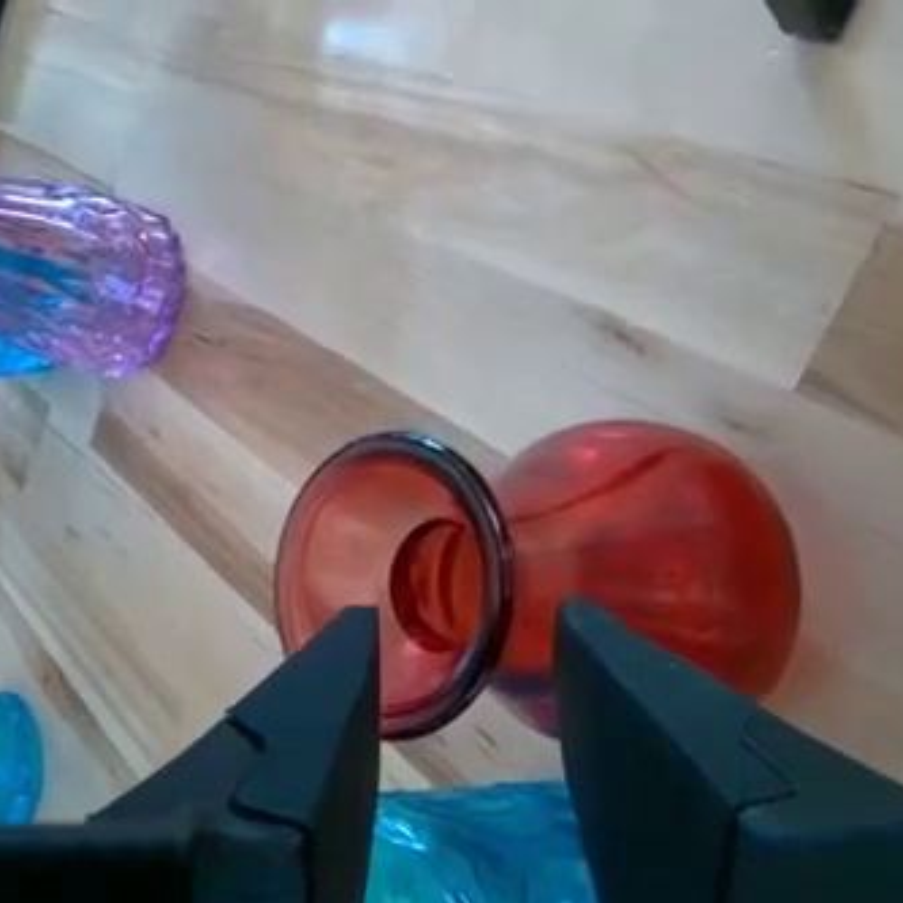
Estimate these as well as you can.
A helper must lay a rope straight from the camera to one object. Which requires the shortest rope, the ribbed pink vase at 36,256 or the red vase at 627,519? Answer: The red vase
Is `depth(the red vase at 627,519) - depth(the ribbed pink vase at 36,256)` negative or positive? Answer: Negative
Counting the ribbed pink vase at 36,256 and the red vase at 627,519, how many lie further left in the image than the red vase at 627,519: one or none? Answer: One
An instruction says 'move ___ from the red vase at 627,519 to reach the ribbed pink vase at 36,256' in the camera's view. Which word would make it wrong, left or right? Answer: Right
